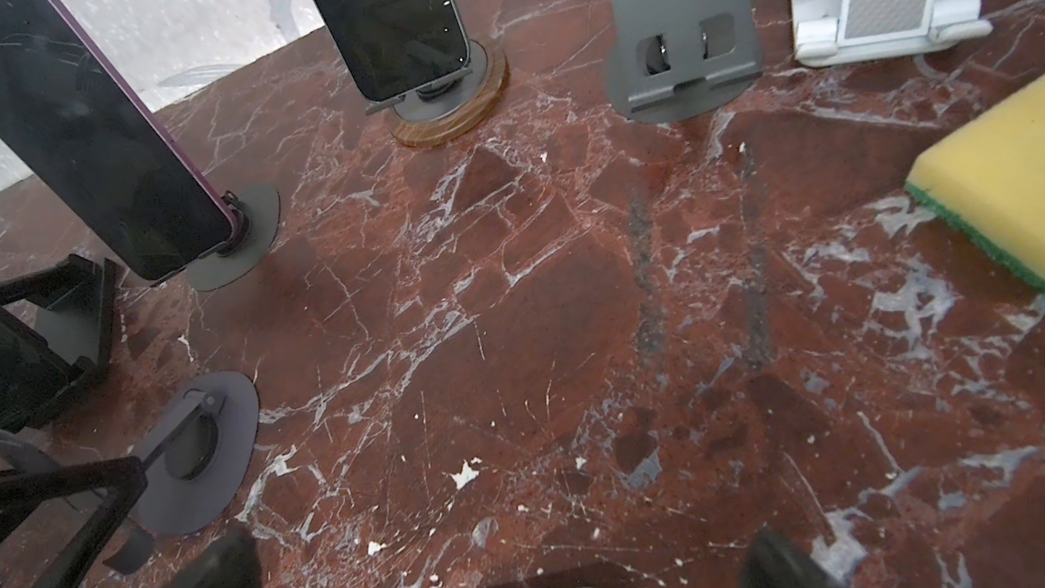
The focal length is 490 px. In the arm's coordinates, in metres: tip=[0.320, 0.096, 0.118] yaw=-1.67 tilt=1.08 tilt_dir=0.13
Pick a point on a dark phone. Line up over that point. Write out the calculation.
Dark phone: at (18, 60)
Spot straight below the gripper: (607, 575)
Gap right in the picture ≈ -0.236 m
Gap up in the picture ≈ 0.211 m
Picture right, in the arm's axes = (cos(yaw), sin(yaw)) = (cos(-1.67), sin(-1.67)) = (-0.099, -0.995)
Picture up, in the arm's axes = (-sin(yaw), cos(yaw)) = (0.995, -0.099)
Move = gap right × picture right + gap up × picture up = -0.236 × (-0.099, -0.995) + 0.211 × (0.995, -0.099) = (0.233, 0.214) m
Goal = tip + move = (0.320, 0.096) + (0.233, 0.214) = (0.553, 0.310) m
Distance to move = √(0.233² + 0.214²) = 0.316 m
Lined up before moving (within 0.02 m)? 0.316 ≥ 0.02, so no
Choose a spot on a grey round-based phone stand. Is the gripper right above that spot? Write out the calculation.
Grey round-based phone stand: at (240, 262)
Spot straight below the gripper: (607, 575)
Gap right in the picture ≈ -0.229 m
Gap up in the picture ≈ 0.182 m
Picture right, in the arm's axes = (cos(yaw), sin(yaw)) = (cos(-1.67), sin(-1.67)) = (-0.099, -0.995)
Picture up, in the arm's axes = (-sin(yaw), cos(yaw)) = (0.995, -0.099)
Move = gap right × picture right + gap up × picture up = -0.229 × (-0.099, -0.995) + 0.182 × (0.995, -0.099) = (0.204, 0.210) m
Goal = tip + move = (0.320, 0.096) + (0.204, 0.210) = (0.524, 0.306) m
Distance to move = √(0.204² + 0.210²) = 0.293 m
Lined up (within 0.02 m)? 0.293 ≥ 0.02, so no
